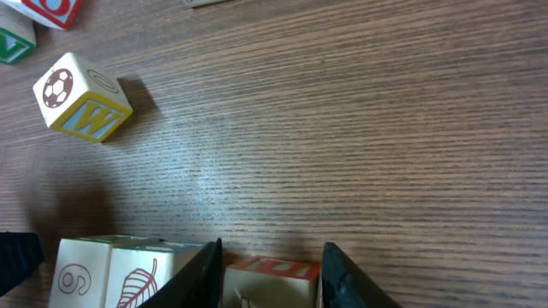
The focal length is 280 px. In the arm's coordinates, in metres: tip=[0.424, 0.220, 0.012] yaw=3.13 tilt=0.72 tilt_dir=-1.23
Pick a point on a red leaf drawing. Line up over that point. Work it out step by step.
Red leaf drawing: at (139, 287)
Going straight down, the gripper lands at: (279, 251)
Error right in the image ≈ -0.047 m
Error up in the image ≈ -0.013 m
Image right, in the arm's axes = (cos(yaw), sin(yaw)) = (cos(3.13), sin(3.13)) = (-1.000, 0.012)
Image up, in the arm's axes = (-sin(yaw), cos(yaw)) = (-0.012, -1.000)
Move = error right × image right + error up × image up = -0.047 × (-1.000, 0.012) + (-0.013) × (-0.012, -1.000) = (0.047, 0.012) m
Target = tip + move = (0.424, 0.220) + (0.047, 0.012) = (0.471, 0.232) m
Distance to move = √(0.047² + 0.012²) = 0.049 m
Lined up before the move (within 0.02 m)? 0.049 ≥ 0.02, so no
